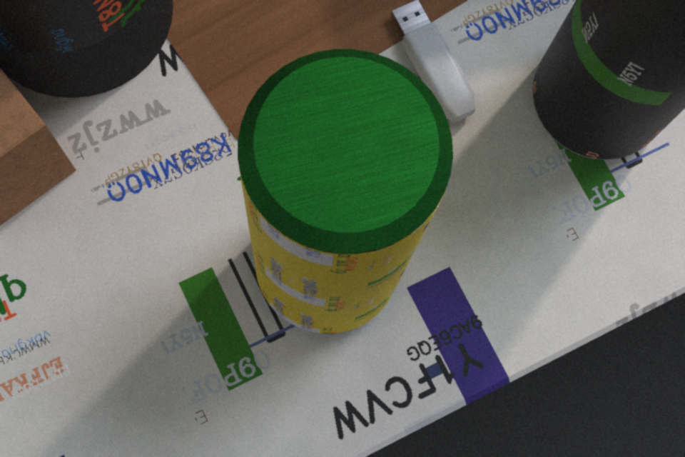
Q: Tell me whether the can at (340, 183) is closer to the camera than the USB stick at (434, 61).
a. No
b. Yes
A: b
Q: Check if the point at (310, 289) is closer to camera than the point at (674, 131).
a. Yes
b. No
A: a
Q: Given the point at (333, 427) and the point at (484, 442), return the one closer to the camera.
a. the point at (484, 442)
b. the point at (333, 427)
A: b
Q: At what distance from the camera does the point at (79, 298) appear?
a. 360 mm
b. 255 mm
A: a
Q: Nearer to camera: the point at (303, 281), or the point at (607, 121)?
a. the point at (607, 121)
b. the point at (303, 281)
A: b
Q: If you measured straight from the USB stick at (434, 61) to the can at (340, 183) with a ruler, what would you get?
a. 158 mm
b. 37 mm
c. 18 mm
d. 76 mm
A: a
